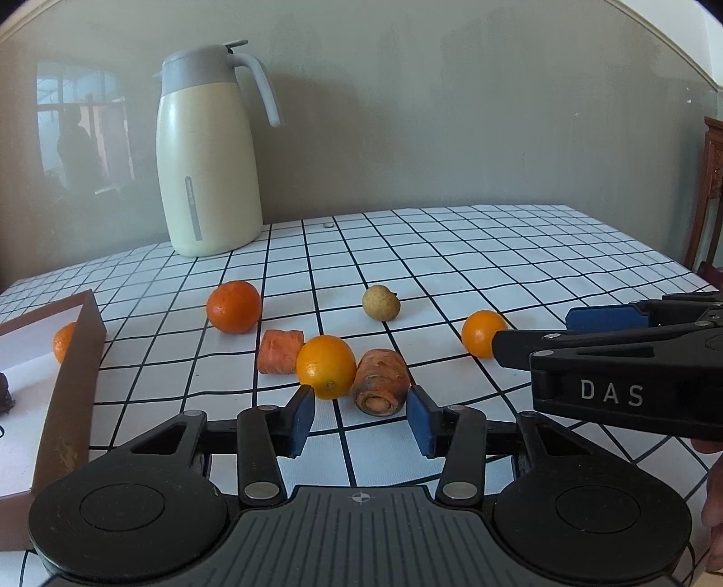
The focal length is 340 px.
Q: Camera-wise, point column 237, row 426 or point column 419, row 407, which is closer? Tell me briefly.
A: Point column 237, row 426 sits closer.
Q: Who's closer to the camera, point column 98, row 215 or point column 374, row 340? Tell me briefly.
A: Point column 374, row 340 is nearer the lens.
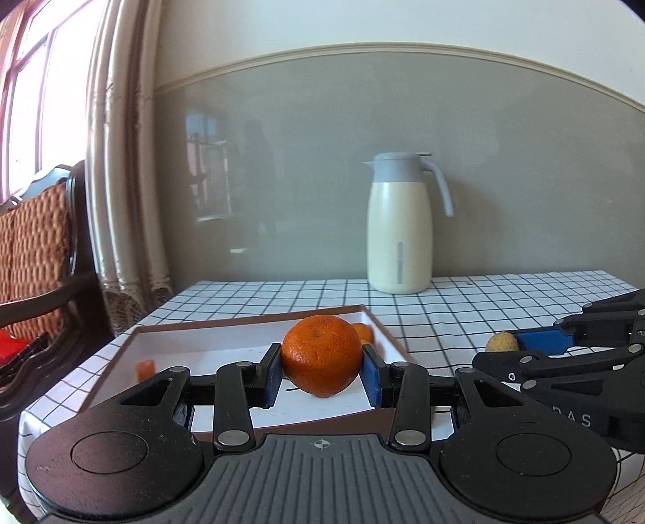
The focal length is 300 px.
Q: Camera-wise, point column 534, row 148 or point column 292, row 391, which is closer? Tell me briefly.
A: Point column 292, row 391 sits closer.
